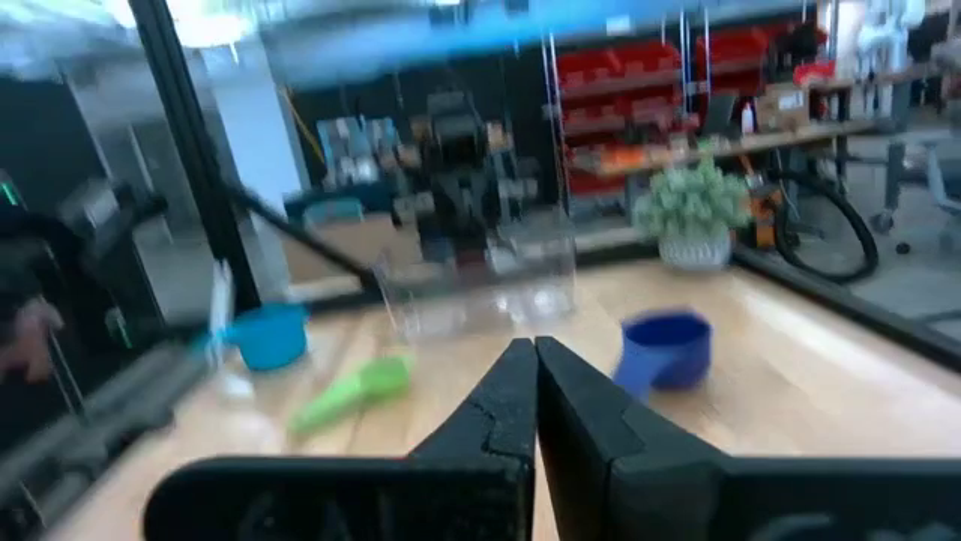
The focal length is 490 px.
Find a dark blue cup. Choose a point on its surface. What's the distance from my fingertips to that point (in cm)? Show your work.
Where the fingertips would meet: at (530, 358), depth ≈ 10.9 cm
Dark blue cup: at (665, 359), depth ≈ 38.5 cm
Ahead = object depth - fingertip depth = 38.5 - 10.9 = 27.6 cm
Right of the fingertips ≈ 13.4 cm
Down from the fingertips ≈ 4.9 cm
Straight-line distance = √(ahead² + right² + down²) = √(27.6² + 13.4² + 4.9²) = 31.1 cm
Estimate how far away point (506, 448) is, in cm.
6.0
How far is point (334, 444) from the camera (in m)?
0.423
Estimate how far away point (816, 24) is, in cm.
330.4
